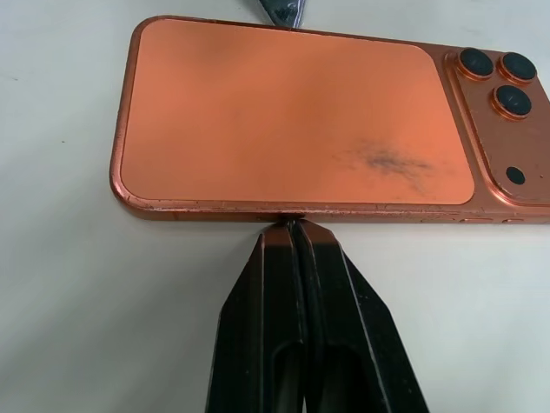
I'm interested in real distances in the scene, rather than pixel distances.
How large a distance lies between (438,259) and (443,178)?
0.025m

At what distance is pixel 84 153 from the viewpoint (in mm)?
102

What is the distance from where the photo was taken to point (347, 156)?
0.334 ft

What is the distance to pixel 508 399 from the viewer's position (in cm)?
9.4

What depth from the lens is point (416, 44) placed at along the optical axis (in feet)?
0.412

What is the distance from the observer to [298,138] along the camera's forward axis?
101 mm

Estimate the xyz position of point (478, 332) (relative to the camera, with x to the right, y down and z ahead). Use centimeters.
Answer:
(6.0, 3.7, 10.0)

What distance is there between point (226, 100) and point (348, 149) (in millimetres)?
39

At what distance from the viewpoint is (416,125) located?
0.364ft

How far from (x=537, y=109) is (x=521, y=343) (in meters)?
0.080

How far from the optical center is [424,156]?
0.107m

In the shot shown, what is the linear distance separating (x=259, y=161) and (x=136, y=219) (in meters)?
0.038

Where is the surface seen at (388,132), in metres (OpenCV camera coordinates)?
(0.036, -0.023, 0.108)

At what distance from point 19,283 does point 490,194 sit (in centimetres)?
13.5

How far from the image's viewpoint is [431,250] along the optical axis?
10.6 cm

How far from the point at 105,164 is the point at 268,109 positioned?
5.2cm

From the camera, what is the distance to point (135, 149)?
0.091 m

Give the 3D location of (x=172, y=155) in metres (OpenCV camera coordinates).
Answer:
(-0.028, -0.014, 0.092)
